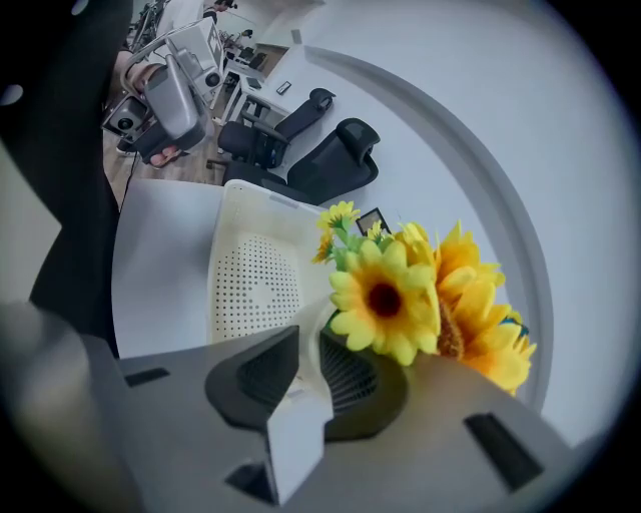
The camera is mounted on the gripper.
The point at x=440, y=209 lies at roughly 0.559 meters from the camera.
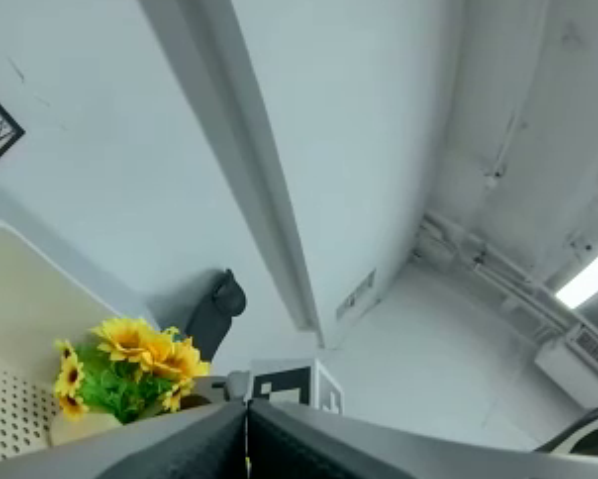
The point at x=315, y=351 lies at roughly 2.976 meters from the camera.
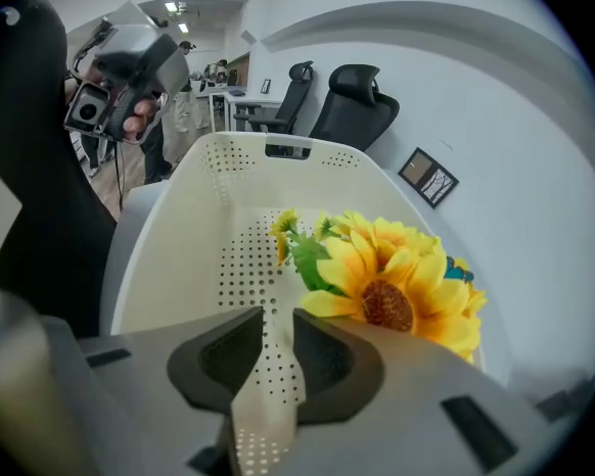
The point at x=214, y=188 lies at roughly 0.207 meters from the camera.
